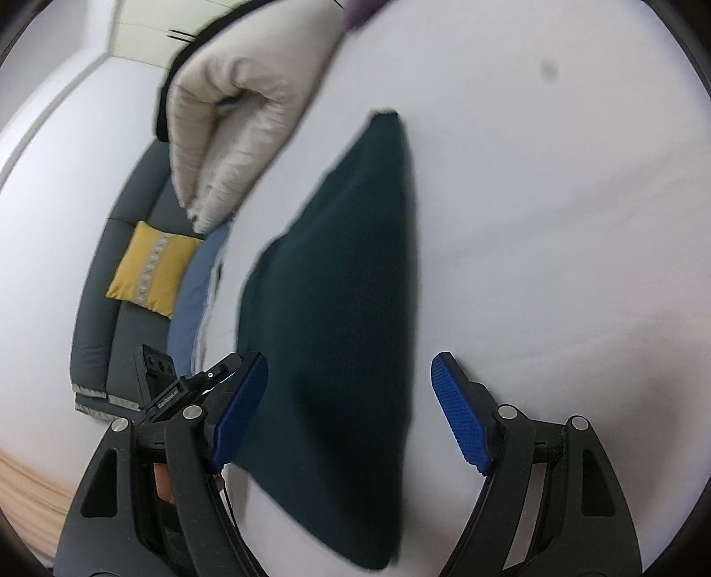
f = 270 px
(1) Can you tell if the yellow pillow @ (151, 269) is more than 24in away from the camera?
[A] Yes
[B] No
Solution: A
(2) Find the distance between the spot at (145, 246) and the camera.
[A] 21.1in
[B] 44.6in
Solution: B
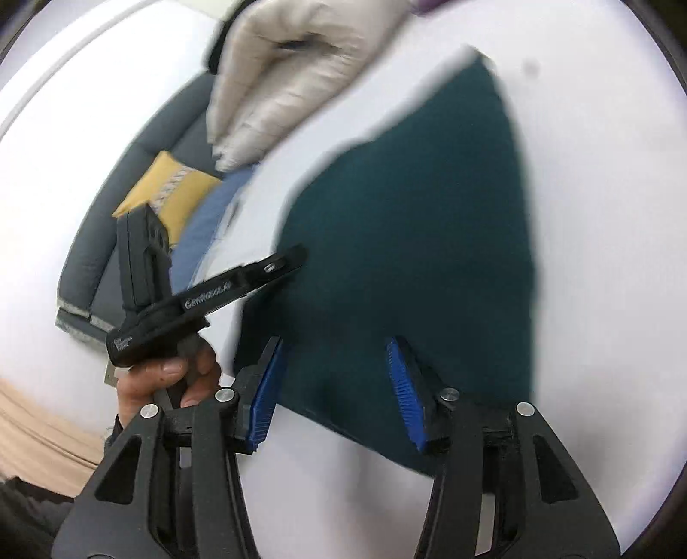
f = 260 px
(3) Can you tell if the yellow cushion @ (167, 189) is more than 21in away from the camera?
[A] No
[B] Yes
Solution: B
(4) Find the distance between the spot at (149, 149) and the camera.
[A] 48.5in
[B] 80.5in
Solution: A
